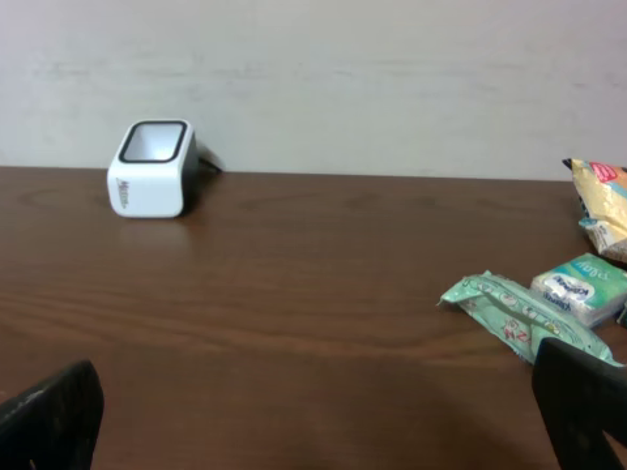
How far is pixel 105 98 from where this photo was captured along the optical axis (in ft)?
1.919

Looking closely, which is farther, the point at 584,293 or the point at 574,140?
the point at 574,140

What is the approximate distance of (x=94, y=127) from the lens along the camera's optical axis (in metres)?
0.608

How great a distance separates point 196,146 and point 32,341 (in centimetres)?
30.4

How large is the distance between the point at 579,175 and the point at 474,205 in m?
0.120

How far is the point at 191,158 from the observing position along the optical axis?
531 millimetres

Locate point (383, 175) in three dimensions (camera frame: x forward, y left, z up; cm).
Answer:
(60.1, -9.8, 8.4)

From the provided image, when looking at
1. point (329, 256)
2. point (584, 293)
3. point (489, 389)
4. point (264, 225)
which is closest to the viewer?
point (489, 389)

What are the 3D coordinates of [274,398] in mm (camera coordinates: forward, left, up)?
(287, 26, -111)

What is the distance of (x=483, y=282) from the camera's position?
33.1cm

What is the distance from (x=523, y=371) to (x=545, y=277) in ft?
0.265

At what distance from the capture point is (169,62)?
1.808 feet

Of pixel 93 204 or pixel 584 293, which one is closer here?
pixel 584 293

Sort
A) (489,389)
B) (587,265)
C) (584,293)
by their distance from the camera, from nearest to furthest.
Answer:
(489,389) → (584,293) → (587,265)

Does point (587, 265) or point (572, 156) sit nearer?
point (587, 265)

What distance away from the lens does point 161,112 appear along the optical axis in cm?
58.8

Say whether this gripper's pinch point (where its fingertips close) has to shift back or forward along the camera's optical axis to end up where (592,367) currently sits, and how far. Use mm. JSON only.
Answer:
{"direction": "back", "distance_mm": 18}

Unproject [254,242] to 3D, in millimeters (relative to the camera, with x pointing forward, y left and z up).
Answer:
(457, 64, -8)

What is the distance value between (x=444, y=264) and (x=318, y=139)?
0.857 feet

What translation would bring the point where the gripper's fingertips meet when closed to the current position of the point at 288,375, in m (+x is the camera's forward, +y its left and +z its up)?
(0.209, 0.016, -0.066)

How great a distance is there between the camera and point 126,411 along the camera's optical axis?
27.8 cm

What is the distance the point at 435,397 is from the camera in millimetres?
287

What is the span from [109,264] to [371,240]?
272 mm

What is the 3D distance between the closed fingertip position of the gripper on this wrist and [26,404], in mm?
53

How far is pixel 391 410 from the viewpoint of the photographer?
0.914 feet

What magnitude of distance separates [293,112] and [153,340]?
35.6cm

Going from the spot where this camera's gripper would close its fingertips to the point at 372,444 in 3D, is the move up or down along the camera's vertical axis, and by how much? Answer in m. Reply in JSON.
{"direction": "down", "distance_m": 0.093}
